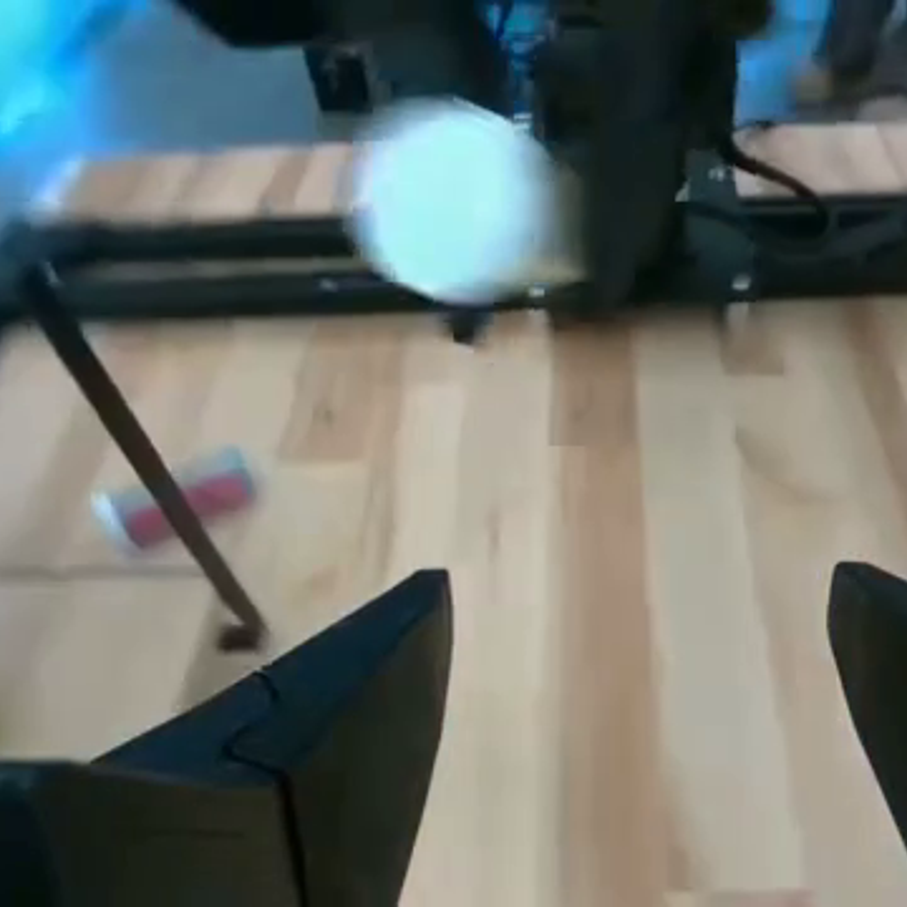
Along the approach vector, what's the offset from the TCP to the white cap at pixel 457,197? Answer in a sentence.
In the pointing direction, the distance still to close between the jaws and the white cap at pixel 457,197 is 2.2cm.

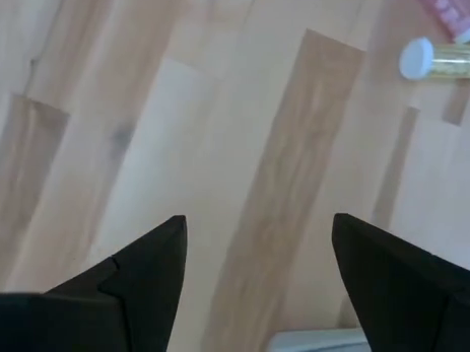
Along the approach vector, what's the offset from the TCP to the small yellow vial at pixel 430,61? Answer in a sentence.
In the pointing direction, the distance still to close between the jaws and the small yellow vial at pixel 430,61 is 13.4cm.

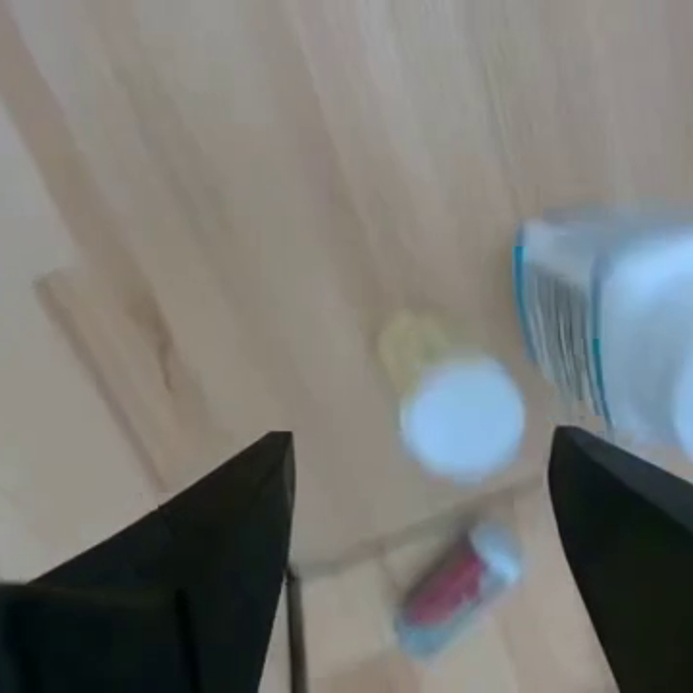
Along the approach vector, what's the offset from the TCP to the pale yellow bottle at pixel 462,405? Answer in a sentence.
In the pointing direction, the distance still to close between the jaws and the pale yellow bottle at pixel 462,405 is 2.7cm.

